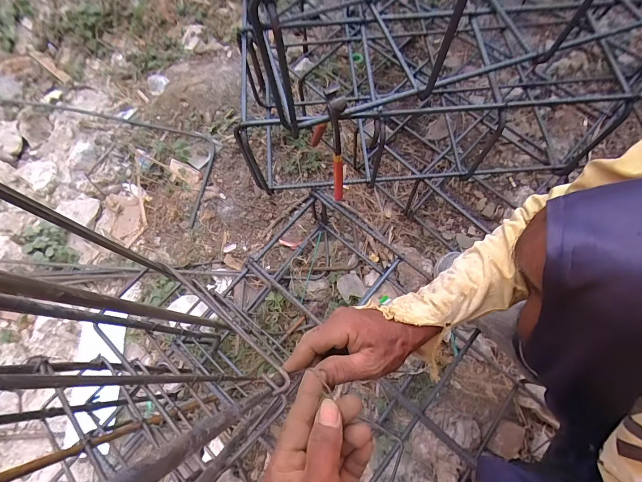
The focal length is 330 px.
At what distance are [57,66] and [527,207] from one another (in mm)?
1386

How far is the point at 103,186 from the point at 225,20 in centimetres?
67.8

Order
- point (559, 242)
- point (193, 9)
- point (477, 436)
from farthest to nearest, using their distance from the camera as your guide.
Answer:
1. point (193, 9)
2. point (477, 436)
3. point (559, 242)

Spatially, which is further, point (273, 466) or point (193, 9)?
point (193, 9)

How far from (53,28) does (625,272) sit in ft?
5.036

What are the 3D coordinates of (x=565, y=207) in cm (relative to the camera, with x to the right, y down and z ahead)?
(15.9, -2.2, 21.6)

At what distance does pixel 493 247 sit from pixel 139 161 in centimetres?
88.4

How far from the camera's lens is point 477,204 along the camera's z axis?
2.843ft

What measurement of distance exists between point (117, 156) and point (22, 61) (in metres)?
0.544

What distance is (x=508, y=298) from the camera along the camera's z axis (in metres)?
0.366

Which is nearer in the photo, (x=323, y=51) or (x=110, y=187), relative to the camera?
(x=110, y=187)

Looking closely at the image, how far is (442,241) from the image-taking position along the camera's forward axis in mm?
837

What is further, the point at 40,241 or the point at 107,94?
the point at 107,94

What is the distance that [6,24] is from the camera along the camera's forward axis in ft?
3.555

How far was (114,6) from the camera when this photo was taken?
3.564ft

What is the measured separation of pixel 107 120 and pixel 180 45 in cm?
35.1

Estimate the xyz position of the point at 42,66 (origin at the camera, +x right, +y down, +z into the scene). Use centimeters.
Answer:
(-89.5, -56.2, 106.4)

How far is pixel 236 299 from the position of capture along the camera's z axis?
0.784 meters

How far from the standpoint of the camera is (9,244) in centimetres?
81.5

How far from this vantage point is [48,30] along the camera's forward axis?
3.541ft

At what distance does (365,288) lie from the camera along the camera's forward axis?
77.9 centimetres

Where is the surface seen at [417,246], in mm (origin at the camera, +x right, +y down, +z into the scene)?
(243, 14, 831)

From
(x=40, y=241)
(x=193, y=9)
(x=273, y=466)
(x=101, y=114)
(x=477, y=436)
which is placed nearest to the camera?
(x=273, y=466)
